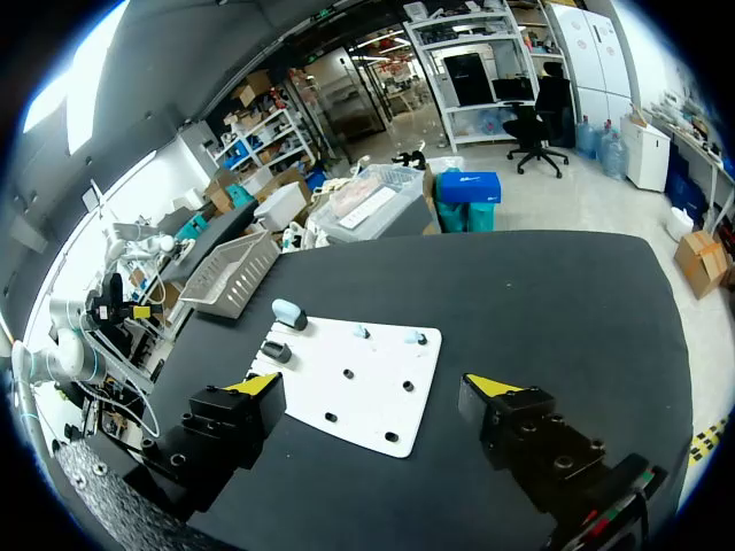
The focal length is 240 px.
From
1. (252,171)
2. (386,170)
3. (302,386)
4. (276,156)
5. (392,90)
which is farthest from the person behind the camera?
(392,90)

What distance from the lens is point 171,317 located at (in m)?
2.276

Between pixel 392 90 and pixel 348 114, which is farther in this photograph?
pixel 348 114

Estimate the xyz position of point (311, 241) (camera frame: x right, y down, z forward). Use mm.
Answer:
(-268, -206, 1032)

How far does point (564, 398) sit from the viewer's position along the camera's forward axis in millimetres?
172

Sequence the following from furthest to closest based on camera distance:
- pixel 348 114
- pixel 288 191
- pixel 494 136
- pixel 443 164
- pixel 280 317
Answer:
pixel 348 114, pixel 494 136, pixel 288 191, pixel 443 164, pixel 280 317

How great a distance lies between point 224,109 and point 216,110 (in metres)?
0.262

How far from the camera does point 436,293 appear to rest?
336 millimetres

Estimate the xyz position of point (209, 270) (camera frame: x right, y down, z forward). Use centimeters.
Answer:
(-57.3, -6.3, 71.3)

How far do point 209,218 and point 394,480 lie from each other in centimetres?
402.8

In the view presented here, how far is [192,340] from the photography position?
54.7 centimetres

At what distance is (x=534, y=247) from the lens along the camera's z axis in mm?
312

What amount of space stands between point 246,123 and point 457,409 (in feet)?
14.248

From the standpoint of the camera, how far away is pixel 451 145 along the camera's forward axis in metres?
2.488

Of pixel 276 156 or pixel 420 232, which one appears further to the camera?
pixel 276 156

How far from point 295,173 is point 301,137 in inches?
29.80

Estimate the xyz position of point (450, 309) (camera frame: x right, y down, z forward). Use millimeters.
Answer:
(103, 28, 308)

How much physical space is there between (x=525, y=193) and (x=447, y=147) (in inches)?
63.58

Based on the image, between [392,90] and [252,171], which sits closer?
[252,171]

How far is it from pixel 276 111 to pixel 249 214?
239.9 centimetres

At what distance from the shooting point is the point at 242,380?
0.369m

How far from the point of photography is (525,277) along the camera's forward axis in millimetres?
289

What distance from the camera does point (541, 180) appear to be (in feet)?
5.157
